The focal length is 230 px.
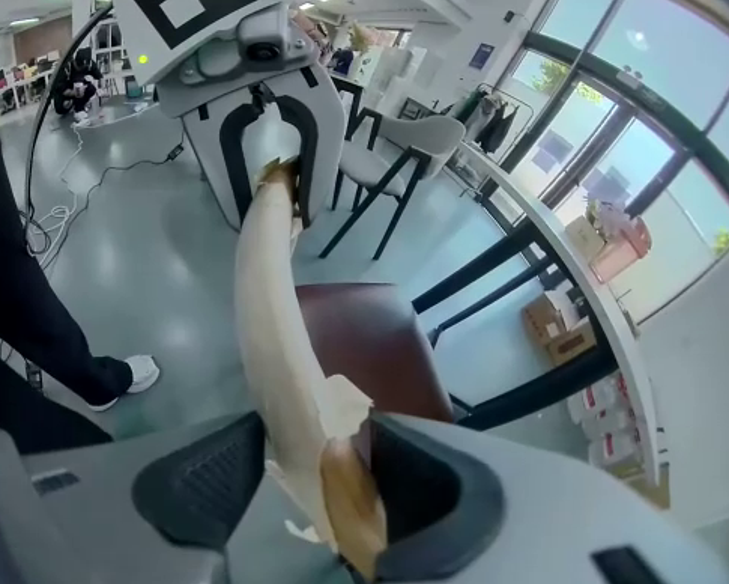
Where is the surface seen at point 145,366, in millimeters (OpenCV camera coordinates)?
(-655, 225, 467)

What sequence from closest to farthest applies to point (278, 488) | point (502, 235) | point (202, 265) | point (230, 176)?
point (230, 176), point (278, 488), point (202, 265), point (502, 235)

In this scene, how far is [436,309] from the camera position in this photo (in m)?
1.350

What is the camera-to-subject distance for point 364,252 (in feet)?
4.345

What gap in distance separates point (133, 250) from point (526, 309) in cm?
282.2

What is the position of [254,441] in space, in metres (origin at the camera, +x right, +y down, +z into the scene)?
(-0.045, 0.066, 0.079)

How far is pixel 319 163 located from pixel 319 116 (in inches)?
1.18

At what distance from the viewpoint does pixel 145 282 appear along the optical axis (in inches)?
24.96

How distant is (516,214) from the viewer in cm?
299.1

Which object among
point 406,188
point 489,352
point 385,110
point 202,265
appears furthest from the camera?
point 385,110

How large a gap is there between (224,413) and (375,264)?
40.94 inches

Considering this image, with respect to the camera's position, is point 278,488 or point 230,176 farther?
point 278,488

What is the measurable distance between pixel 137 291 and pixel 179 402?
18.65 inches

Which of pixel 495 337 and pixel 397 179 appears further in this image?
pixel 495 337

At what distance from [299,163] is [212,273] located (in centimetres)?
87.1

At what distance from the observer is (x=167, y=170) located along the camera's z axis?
0.999 meters

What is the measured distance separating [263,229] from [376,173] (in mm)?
1005

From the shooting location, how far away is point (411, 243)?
5.360 feet

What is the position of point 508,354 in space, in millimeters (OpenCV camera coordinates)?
(1039, 425, 1493)

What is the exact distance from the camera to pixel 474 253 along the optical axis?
2.117m

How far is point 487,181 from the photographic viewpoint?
323.7 cm

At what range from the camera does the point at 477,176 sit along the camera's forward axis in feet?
11.310
